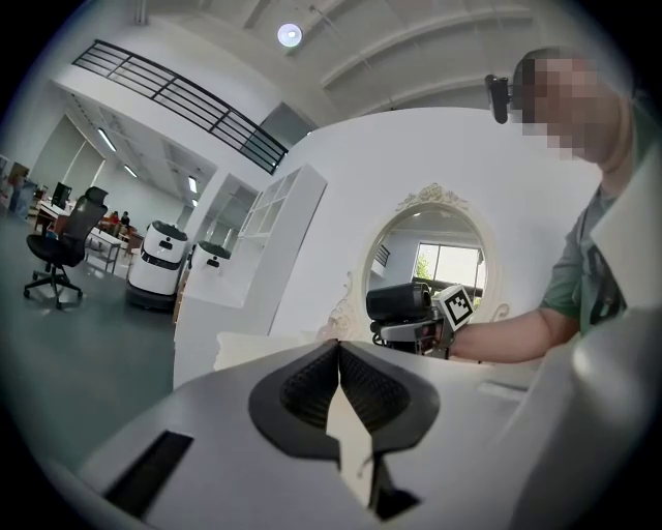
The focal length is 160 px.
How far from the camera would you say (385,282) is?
64.9cm

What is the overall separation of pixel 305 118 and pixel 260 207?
11.759 feet

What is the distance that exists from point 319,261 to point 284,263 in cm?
27.6

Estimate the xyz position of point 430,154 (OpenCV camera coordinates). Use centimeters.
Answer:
(54.9, -60.7, 69.2)

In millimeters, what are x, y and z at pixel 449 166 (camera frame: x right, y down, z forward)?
(583, -484, 603)

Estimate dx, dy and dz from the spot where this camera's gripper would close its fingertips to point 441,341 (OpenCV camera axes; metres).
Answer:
(0.180, 0.085, 0.114)

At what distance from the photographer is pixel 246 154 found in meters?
2.563

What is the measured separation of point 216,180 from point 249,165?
713mm

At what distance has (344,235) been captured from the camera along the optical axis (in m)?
0.894

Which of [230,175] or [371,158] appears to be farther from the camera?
[230,175]

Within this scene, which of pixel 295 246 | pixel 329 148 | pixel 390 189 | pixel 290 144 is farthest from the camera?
pixel 290 144

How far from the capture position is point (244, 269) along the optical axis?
146.3 centimetres

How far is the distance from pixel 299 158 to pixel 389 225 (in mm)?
2192

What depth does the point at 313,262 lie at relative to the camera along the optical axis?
98.5 centimetres

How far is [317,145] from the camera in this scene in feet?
6.245

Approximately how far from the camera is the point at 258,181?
2675 millimetres

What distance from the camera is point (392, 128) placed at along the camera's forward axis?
991 millimetres

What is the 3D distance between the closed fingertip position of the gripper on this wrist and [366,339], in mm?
544

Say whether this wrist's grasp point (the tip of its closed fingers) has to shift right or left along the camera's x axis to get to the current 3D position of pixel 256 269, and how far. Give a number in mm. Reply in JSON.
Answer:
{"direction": "left", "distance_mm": 499}

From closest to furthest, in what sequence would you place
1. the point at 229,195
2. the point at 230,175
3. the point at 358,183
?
the point at 358,183 → the point at 230,175 → the point at 229,195

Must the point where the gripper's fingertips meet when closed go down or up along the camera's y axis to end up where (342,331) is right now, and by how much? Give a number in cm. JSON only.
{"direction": "down", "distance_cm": 24.1}

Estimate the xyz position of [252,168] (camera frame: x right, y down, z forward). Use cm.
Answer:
(-155.5, -182.3, 256.2)

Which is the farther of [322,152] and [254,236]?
[322,152]

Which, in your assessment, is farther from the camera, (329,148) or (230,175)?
(230,175)

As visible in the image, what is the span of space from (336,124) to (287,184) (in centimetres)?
146.2

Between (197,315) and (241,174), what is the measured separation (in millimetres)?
2754

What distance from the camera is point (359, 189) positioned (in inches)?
37.85
